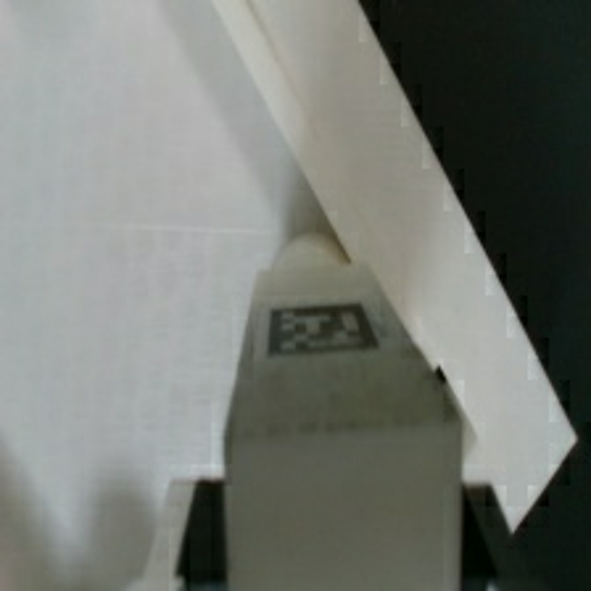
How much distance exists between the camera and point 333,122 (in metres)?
0.112

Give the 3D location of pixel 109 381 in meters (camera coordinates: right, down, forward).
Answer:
(-0.070, 0.019, 0.154)

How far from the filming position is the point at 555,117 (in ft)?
0.439

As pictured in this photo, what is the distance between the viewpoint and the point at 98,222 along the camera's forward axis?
147mm

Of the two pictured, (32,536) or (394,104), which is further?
(32,536)

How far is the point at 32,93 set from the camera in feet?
0.469

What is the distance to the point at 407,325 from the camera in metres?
0.118

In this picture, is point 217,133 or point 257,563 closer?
point 257,563

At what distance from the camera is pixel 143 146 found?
0.142m

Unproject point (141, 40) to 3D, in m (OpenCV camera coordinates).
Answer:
(-0.052, -0.046, 0.138)

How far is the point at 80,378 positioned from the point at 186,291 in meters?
0.045

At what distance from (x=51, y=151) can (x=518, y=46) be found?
0.156 meters

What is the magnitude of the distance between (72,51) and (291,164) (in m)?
0.076

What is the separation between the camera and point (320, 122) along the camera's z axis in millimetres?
112

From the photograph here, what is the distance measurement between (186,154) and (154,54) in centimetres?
2.1

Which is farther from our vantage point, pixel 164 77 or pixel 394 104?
pixel 164 77

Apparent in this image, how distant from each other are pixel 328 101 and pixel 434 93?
0.044 metres

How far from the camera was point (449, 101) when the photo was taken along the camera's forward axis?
0.443ft

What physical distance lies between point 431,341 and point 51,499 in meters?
0.146

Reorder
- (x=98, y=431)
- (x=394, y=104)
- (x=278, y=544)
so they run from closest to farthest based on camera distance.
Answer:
(x=278, y=544) → (x=394, y=104) → (x=98, y=431)

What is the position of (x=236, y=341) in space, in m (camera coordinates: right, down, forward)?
(-0.023, 0.010, 0.149)

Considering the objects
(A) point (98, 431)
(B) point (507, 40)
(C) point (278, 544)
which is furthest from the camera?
(A) point (98, 431)

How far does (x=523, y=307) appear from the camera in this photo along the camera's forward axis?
0.466 feet
